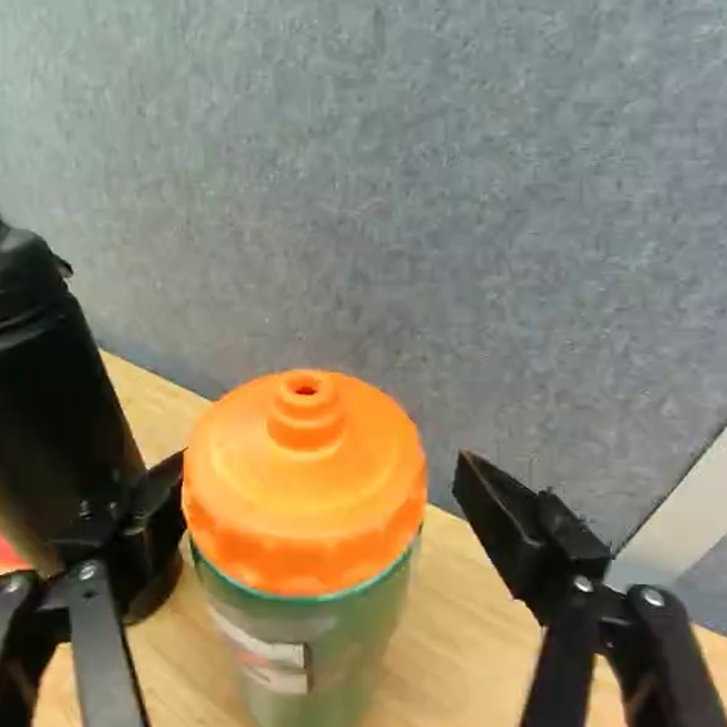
How wide does the hand have to open to take the orange lid at [305, 486] (inches)?

Close to 2.5 in.

Estimate the distance from the camera to the orange lid at [305, 486]. [inches]

Depth: 3.5 in.

